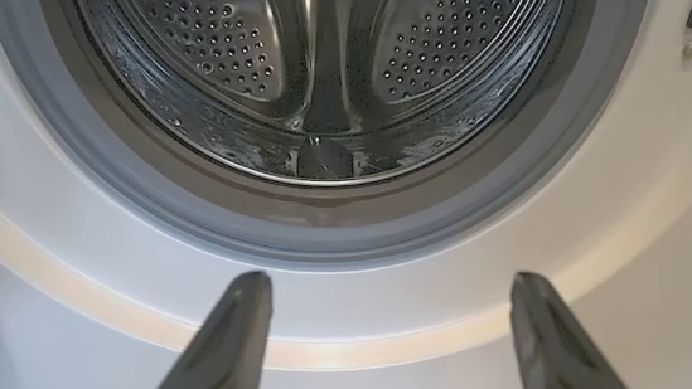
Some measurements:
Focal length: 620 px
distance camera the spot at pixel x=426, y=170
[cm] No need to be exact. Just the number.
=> 39
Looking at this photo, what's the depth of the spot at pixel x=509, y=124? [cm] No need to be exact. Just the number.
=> 36
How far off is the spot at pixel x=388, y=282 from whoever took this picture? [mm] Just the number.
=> 406
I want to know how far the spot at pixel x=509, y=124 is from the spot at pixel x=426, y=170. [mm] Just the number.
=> 62
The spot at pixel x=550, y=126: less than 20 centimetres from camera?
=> No.
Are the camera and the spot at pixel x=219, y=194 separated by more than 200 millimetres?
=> Yes.
